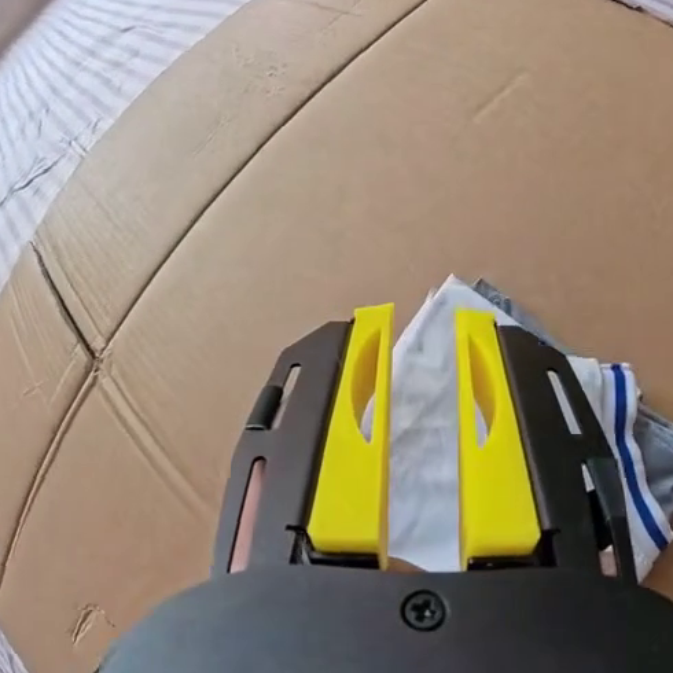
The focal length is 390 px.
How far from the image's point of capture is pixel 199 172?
1.187 feet

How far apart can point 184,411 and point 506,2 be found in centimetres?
54.0

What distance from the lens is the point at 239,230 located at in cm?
32.8

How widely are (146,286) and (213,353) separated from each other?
10.9 cm

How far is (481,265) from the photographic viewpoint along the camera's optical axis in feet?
0.844

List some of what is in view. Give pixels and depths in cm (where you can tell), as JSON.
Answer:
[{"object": "cardboard sheet", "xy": [517, 151], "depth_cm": 26.7}, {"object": "bed", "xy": [91, 41]}]

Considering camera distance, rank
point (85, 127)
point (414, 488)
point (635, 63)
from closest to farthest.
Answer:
1. point (414, 488)
2. point (635, 63)
3. point (85, 127)

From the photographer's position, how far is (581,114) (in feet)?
0.837

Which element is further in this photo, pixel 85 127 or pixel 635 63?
pixel 85 127

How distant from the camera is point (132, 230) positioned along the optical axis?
1.221 ft

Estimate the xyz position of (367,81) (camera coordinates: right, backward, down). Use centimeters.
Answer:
(2.1, -32.9, -24.9)

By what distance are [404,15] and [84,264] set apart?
1.501 feet

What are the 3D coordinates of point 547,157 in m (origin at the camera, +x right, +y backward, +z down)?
(0.166, -0.258, -0.146)

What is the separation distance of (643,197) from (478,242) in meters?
0.146

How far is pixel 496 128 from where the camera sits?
27.7cm

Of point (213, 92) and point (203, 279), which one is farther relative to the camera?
point (213, 92)

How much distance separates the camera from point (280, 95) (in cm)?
35.7

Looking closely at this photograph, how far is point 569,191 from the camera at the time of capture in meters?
0.247
